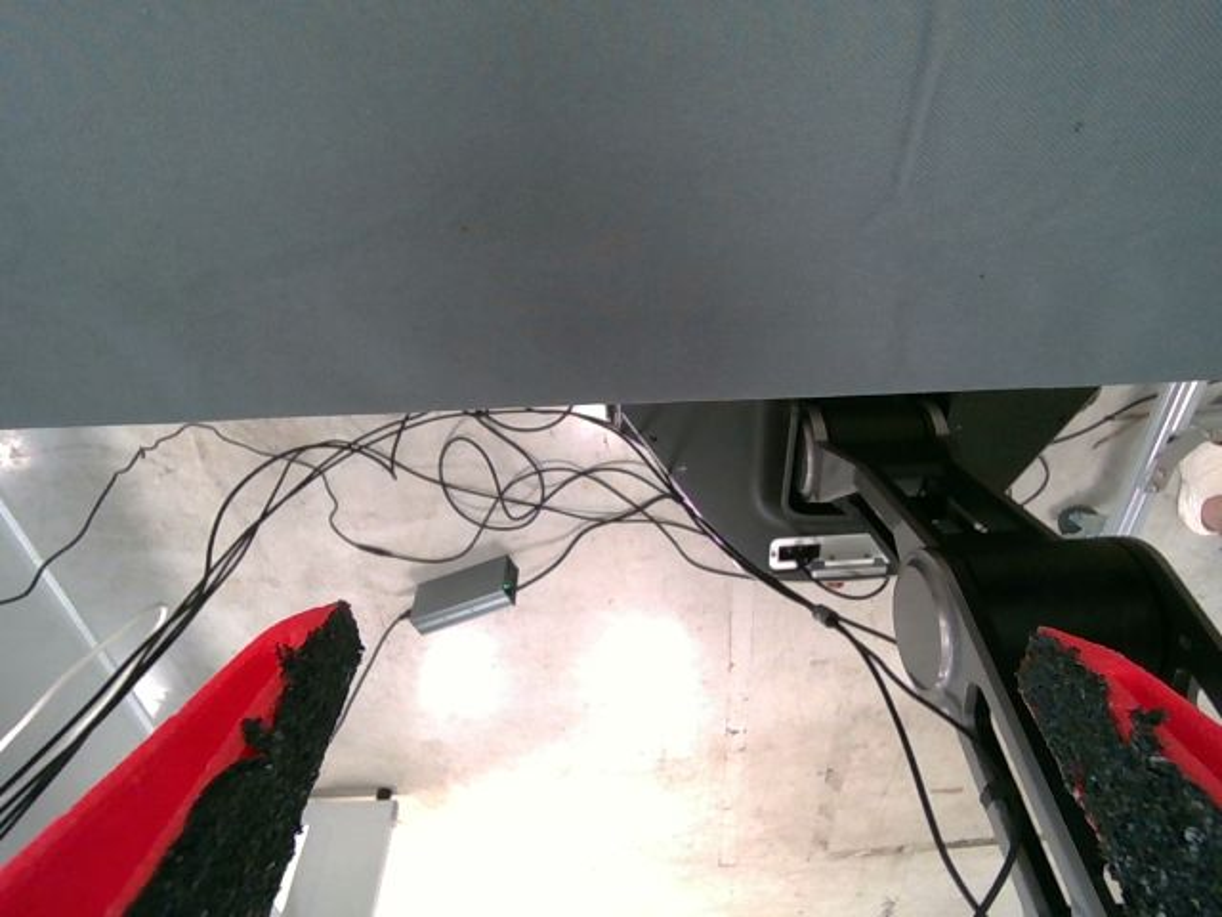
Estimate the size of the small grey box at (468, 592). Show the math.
Physical span ≈ 22.0 cm
Opposite edges: (411, 612), (516, 577)
Apparent span = sqrt((516 - 411)^2 + (612 - 577)^2) = 111 px
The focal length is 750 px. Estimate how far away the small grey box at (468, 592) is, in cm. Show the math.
Distance = focal length * physical span / apparent span = 750 * 22.0 / 111 = 148.6 cm
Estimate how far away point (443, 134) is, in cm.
19.8
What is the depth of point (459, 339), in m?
0.234
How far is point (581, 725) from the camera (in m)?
1.796
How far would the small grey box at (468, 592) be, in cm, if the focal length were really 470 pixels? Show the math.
Distance = focal length * physical span / apparent span = 470 * 22.0 / 111 = 93.2 cm
